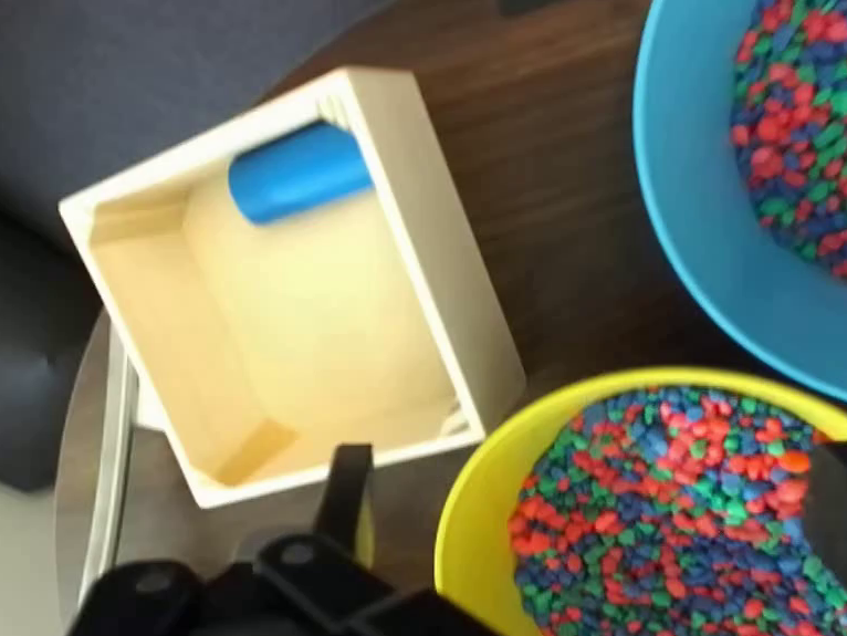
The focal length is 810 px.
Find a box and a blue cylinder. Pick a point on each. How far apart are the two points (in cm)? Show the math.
Box: at (311, 325), depth ≈ 35.8 cm
Blue cylinder: at (301, 170), depth ≈ 30.8 cm
Offset across the image ≈ 5.6 cm
Depth offset = 35.8 - 30.8 = 5.0 cm
Distance = √(offset across the image² + depth offset²) = √(5.6² + 5.0²) = 7.5 cm
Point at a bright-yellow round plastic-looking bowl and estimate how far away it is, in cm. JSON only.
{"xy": [473, 563], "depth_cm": 31.5}
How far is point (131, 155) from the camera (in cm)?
106.7
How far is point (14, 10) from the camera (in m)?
1.040
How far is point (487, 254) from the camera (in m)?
0.323
